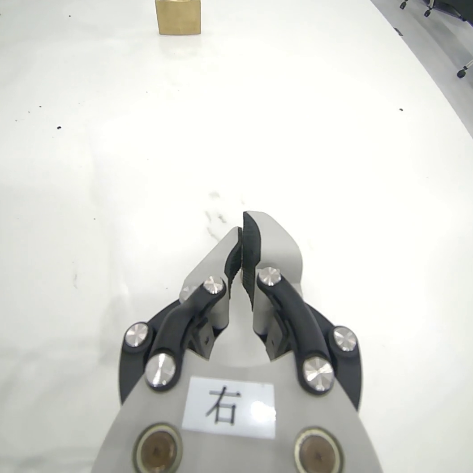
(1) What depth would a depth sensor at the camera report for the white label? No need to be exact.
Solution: approx. 5cm
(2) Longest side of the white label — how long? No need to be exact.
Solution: approx. 2cm
